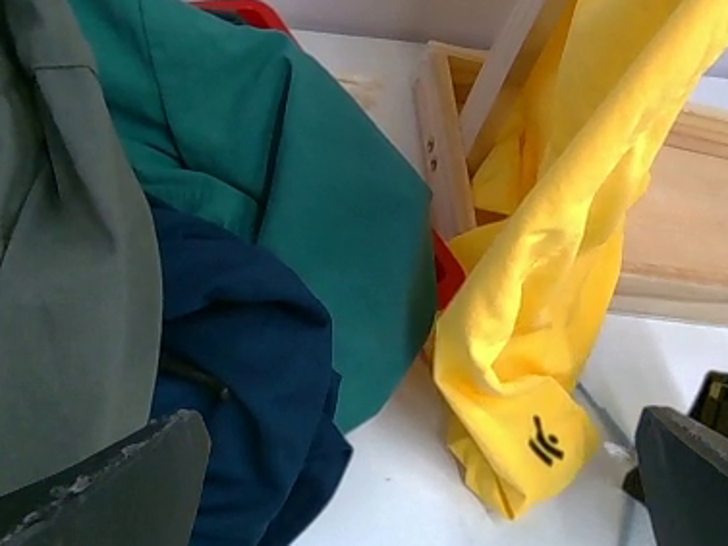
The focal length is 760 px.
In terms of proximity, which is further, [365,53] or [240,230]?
[365,53]

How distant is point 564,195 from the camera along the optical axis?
32.9cm

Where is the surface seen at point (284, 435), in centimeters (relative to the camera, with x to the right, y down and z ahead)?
(-4.0, 7.9, 36.4)

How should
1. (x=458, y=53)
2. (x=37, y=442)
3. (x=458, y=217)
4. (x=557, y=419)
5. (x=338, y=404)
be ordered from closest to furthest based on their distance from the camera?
1. (x=37, y=442)
2. (x=338, y=404)
3. (x=557, y=419)
4. (x=458, y=217)
5. (x=458, y=53)

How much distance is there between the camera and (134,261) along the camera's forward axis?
1.057 feet

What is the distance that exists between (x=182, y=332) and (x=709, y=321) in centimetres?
46.8

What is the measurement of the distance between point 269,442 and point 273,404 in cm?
1.8

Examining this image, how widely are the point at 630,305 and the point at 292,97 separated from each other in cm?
34.0

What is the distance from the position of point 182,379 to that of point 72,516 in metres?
0.271

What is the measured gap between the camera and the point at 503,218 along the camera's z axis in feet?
1.865

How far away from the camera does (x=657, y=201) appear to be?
0.708 meters

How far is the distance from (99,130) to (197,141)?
0.355 feet

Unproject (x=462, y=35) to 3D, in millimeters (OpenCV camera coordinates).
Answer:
(94, -235, 771)

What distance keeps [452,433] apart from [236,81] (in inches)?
10.06

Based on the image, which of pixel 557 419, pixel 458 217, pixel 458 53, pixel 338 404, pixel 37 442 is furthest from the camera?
pixel 458 53

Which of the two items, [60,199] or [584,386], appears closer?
[60,199]

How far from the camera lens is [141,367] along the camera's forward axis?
0.329m

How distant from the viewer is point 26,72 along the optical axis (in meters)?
0.332

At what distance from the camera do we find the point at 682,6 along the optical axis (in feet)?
0.917

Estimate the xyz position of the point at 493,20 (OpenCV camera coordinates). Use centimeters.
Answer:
(12.4, -24.9, 76.3)

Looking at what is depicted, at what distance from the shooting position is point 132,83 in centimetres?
42.2

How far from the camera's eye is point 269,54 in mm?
418

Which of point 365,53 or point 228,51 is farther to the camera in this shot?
point 365,53
